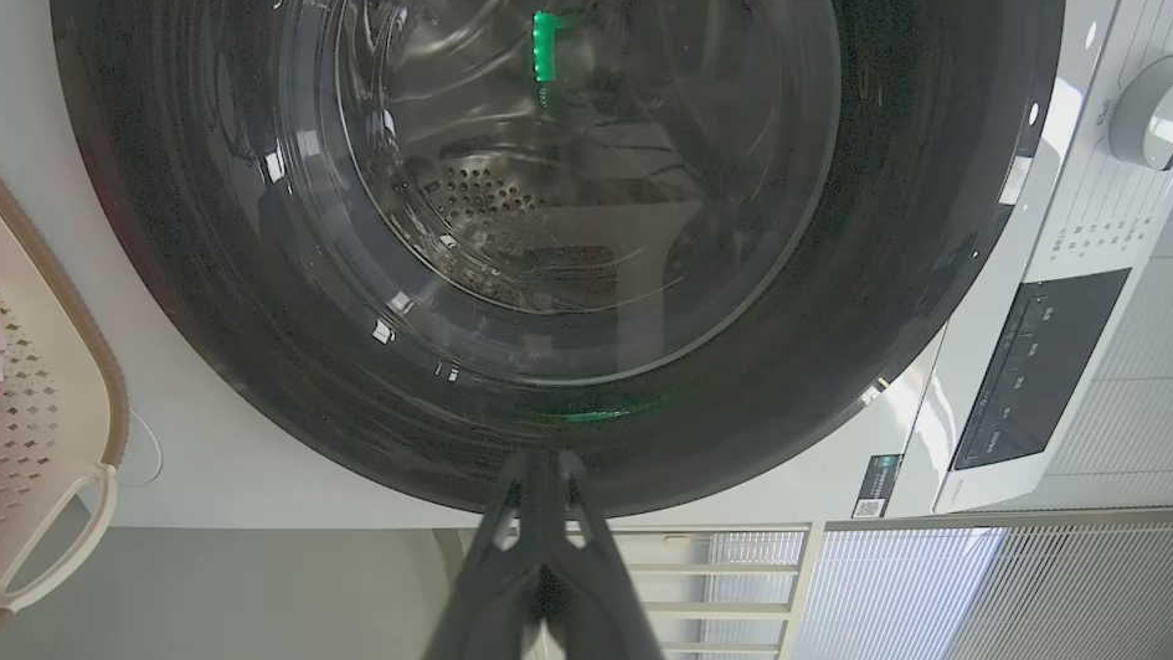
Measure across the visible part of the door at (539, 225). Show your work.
True span ≈ 45.3 cm
Edges: (112, 225), (987, 225)
Apparent span = 987 − 112 = 875 px
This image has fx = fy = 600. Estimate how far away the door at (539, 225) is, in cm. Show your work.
Depth = focal length × true span ÷ apparent span = 600 × 45.3 ÷ 875 = 31.1 cm
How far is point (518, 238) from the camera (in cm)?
38.7
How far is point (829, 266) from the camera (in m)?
0.334
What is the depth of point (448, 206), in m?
0.378
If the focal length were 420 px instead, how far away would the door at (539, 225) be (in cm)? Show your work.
Depth = focal length × true span ÷ apparent span = 420 × 45.3 ÷ 875 = 21.7 cm
